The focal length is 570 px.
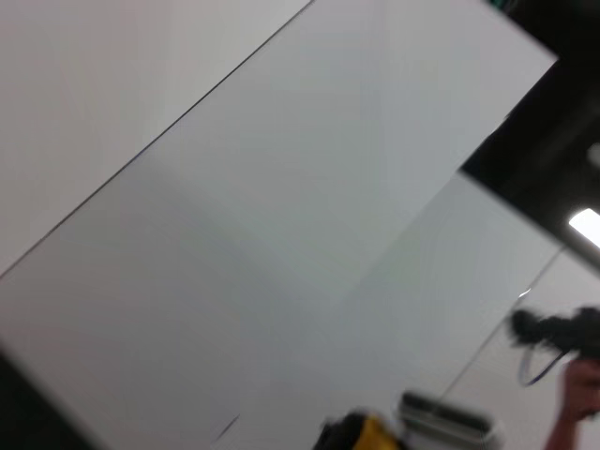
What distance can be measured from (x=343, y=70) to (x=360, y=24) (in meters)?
0.10

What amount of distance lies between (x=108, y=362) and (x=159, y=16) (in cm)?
47.7

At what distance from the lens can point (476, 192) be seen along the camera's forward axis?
53.76 inches

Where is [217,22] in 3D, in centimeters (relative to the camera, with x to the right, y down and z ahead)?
(-11.6, -31.4, 87.6)

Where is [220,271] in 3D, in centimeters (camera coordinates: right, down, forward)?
(-11.2, 6.6, 86.9)

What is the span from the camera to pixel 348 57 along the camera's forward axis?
1017 mm

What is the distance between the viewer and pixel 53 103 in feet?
2.31

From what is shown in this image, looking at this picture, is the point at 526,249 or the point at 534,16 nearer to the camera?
the point at 526,249

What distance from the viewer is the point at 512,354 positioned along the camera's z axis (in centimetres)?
121.4

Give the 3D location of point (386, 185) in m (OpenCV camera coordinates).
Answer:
(0.154, -0.071, 0.952)

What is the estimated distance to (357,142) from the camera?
3.173 feet

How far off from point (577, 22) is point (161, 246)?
2.85 meters

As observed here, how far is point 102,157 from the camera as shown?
0.85 metres

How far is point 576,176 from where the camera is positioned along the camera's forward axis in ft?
12.10

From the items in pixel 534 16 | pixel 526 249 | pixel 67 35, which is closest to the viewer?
pixel 67 35

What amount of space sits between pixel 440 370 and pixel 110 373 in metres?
0.66

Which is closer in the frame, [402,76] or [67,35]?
[67,35]

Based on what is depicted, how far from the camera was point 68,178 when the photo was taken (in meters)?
0.82

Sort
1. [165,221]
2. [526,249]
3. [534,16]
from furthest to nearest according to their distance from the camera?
1. [534,16]
2. [526,249]
3. [165,221]

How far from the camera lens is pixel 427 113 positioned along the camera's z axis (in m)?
1.00

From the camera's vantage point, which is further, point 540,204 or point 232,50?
point 540,204

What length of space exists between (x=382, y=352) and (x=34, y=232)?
687mm

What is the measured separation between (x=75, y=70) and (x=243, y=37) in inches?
13.59
